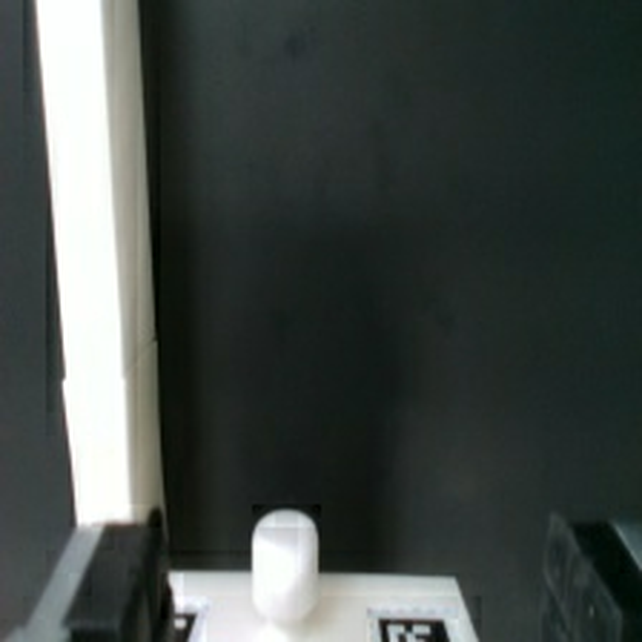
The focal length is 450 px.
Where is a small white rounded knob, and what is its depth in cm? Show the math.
Location: (282, 563)
Edges: (253, 568), (316, 568)
Apparent size = 316 - 253 = 63 px
True size ≈ 1.7 cm
Distance = focal length × true size / apparent size = 450 × 1.7 / 63 = 12.1 cm
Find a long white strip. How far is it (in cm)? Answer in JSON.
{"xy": [101, 259], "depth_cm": 15.1}
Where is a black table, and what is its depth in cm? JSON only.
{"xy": [402, 259], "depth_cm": 18.1}
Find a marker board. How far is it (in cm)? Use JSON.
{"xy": [316, 614], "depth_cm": 13.6}
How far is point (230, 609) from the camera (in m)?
0.137
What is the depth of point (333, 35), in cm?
17.1
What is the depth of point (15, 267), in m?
0.182
